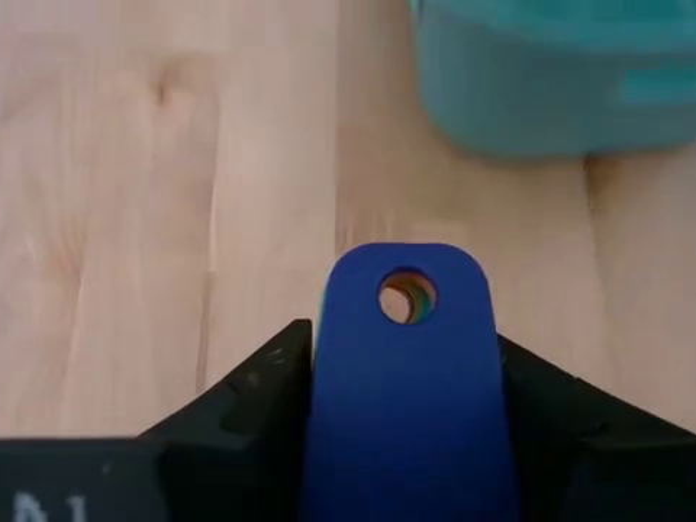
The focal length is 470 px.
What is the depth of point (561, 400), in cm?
6.7
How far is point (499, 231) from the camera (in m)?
0.172
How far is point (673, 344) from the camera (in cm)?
15.8
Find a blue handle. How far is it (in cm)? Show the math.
Pixel: (408, 429)
Edge pixels: (313, 382), (500, 382)
Size in the image = 500 - 313 = 187 px
Real size ~ 3.1 cm
Depth = focal length * real size / size in the image = 470 * 3.1 / 187 = 7.8 cm
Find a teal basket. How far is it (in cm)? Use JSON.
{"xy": [558, 77], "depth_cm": 11.4}
